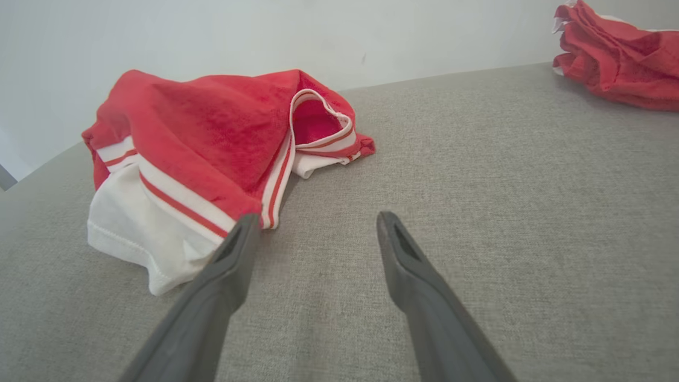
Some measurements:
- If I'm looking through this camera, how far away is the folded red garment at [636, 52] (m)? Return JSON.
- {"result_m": 0.218}
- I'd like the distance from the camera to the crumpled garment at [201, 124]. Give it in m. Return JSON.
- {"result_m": 0.175}
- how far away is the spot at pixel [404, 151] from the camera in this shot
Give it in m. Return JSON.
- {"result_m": 0.240}
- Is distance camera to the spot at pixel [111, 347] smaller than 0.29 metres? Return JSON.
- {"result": true}
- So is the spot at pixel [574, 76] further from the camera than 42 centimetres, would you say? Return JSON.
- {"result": false}
